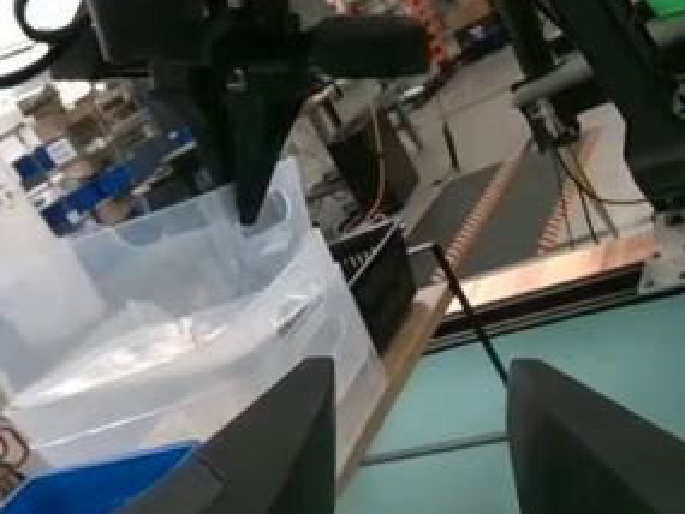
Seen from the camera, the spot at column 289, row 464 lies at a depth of 73 mm.
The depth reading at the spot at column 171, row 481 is 71 mm.
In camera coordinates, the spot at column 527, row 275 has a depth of 873 mm.
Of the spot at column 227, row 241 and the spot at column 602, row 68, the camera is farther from the spot at column 602, row 68.
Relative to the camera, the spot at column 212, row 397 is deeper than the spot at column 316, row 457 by 324 mm.
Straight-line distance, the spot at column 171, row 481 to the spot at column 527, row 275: 833 mm.
